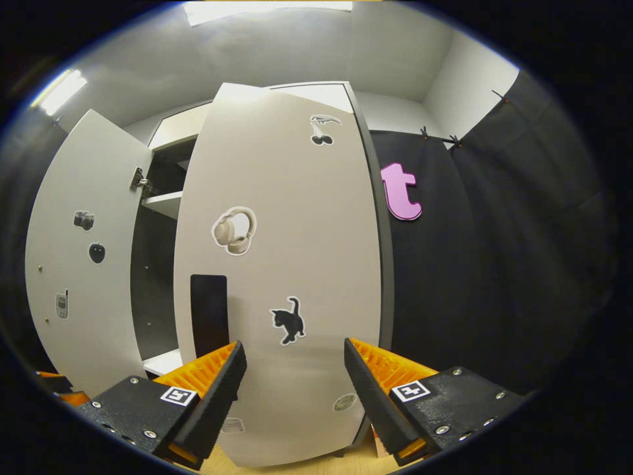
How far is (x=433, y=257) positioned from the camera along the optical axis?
0.692 metres

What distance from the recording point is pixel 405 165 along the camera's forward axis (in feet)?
2.687

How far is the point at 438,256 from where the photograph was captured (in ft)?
2.254

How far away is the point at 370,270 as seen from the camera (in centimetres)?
26.1

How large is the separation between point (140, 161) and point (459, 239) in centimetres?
104.4

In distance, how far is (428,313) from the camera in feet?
2.083

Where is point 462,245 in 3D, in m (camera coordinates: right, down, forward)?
(0.574, 0.028, 0.677)

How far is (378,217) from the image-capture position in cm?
27.9

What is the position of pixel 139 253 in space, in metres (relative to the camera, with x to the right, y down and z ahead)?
(-0.399, 0.038, 0.351)

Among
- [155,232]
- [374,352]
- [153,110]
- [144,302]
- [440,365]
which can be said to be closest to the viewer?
[374,352]

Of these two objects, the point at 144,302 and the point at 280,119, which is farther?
the point at 144,302

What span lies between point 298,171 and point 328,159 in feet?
0.170

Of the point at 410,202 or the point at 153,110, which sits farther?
the point at 153,110

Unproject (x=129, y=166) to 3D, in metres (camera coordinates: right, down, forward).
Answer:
(-0.394, -0.182, 0.292)

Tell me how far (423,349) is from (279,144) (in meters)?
0.824

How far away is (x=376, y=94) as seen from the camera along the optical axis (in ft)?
4.929

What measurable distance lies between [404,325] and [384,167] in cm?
69.5

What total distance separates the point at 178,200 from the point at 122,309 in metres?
0.296

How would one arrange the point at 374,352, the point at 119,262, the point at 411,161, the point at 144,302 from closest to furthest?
the point at 374,352 < the point at 119,262 < the point at 144,302 < the point at 411,161

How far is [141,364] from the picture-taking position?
0.262 m

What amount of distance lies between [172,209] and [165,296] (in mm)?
265

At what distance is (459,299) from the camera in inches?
24.35
